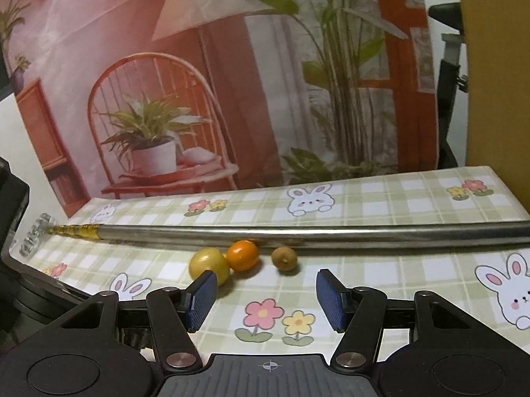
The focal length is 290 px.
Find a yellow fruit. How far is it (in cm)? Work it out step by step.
Position in the image: (208, 259)
Edges: (190, 260), (229, 270)
Size in the image = sqrt((229 - 190)^2 + (270 - 260)^2) = 40 px
Physical size ≈ 4.5 cm
Depth = focal length * physical size / size in the image = 290 * 4.5 / 40 = 32.6 cm
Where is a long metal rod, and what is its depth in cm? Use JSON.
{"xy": [352, 233], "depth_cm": 30.7}
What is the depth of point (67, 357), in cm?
4.6
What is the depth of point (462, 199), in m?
0.338
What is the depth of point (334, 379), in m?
0.049
